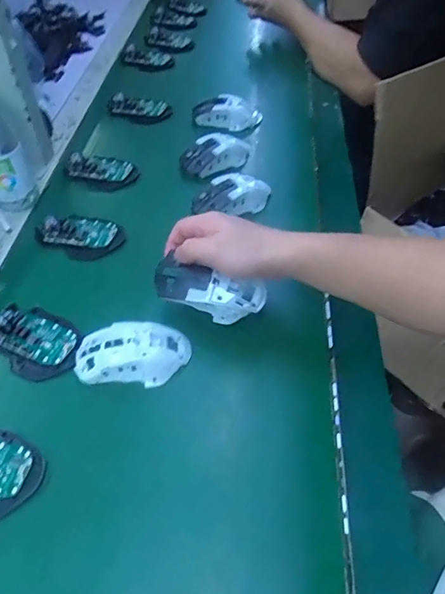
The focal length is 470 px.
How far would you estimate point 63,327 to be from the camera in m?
0.509

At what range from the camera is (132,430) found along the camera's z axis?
43.6 centimetres

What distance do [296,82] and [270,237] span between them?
1.996 ft

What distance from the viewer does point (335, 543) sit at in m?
0.374

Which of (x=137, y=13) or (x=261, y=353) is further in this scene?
(x=137, y=13)

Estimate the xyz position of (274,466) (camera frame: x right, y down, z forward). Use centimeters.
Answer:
(4.7, 15.4, 42.5)

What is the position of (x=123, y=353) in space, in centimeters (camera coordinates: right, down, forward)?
(-9.7, 5.5, 45.8)

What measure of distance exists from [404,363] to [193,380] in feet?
1.207

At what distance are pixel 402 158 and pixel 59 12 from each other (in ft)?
3.008

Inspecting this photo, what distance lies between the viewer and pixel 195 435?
1.444ft

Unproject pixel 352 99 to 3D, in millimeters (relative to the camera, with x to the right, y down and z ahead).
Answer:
(239, -361, 854)

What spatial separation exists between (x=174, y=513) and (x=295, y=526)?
0.102 metres

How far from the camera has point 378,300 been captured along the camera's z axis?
1.424 ft

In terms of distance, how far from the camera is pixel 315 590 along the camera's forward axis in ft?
1.157

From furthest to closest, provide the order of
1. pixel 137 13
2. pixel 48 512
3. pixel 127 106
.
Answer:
pixel 137 13 > pixel 127 106 > pixel 48 512

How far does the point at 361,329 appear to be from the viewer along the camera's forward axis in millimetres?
498

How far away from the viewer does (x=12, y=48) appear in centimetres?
60.4

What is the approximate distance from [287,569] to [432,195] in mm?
745

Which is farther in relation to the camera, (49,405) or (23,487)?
(49,405)

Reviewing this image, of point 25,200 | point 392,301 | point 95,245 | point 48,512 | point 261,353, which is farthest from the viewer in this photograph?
point 25,200

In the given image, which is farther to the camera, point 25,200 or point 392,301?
point 25,200

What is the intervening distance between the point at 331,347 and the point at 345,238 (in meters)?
0.123

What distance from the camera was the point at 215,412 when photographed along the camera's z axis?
458 mm
